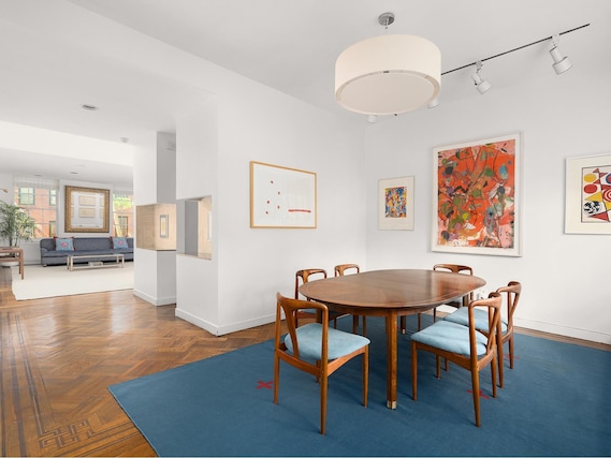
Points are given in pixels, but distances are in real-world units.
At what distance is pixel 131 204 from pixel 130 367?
10068mm

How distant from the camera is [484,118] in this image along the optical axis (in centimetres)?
369

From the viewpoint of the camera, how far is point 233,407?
200cm

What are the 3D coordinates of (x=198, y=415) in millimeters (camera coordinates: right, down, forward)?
(-622, 1090, 1916)

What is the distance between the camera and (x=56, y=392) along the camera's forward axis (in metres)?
2.25

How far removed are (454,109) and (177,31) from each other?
10.3 ft

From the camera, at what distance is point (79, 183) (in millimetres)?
10132

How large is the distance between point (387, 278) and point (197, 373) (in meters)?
1.68

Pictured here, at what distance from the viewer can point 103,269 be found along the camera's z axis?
27.9ft

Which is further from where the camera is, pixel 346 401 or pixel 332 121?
pixel 332 121

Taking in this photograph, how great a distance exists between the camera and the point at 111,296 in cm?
520

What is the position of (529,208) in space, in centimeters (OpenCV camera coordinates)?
(240, -22, 335)

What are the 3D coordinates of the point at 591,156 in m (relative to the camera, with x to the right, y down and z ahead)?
(2.74, -0.70, 2.98)

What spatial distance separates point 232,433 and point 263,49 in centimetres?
298

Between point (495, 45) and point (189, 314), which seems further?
point (189, 314)

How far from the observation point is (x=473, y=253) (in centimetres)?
378

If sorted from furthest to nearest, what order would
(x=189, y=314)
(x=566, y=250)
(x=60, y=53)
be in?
1. (x=189, y=314)
2. (x=566, y=250)
3. (x=60, y=53)

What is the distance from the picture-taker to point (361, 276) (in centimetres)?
285

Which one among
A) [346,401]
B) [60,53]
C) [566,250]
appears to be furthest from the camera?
[566,250]

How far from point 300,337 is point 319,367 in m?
0.24

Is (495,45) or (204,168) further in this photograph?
(204,168)

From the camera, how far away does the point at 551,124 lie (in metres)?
3.22

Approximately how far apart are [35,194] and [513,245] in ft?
38.7
